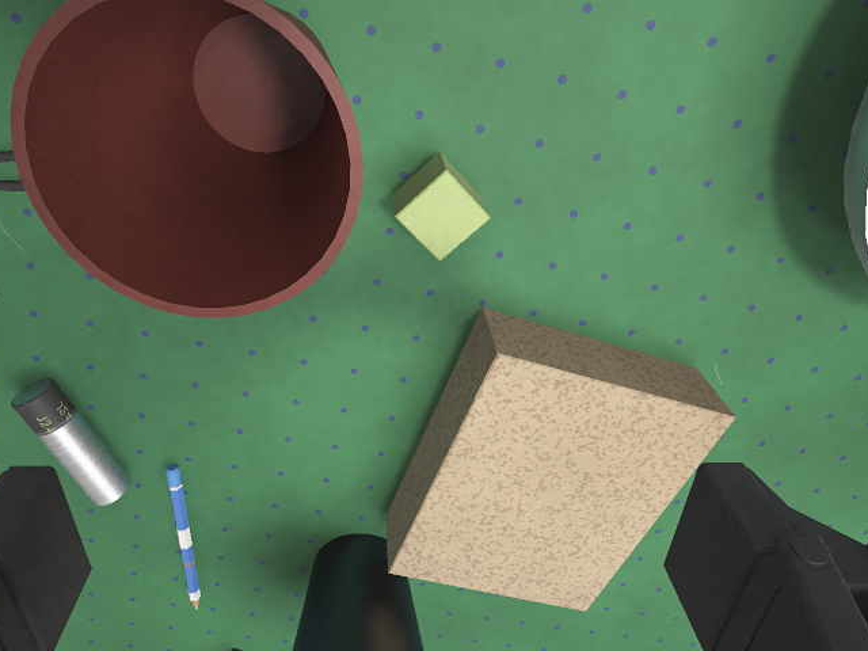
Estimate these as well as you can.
Q1. Determine if the end effector, advanced 6.3 cm along its pointing direction, would still be short of the cup @ (187, 149).
A) No B) Yes
A1. B) Yes

Q2. How far is the cup @ (357, 601) in front of your fingers, counting only the direction they point?
A) 12.4 cm B) 6.9 cm
A2. A) 12.4 cm

Q3. Check whether the cup @ (357, 601) lies right of the TCP.
A) Yes B) No
A3. B) No

Q4. do i go right to grab the cup @ (187, 149)?
A) Yes B) No
A4. B) No

Q5. Up or down, in the image from the gripper's camera, to point the fingers at the cup @ (357, 601)?
A) down B) up
A5. A) down

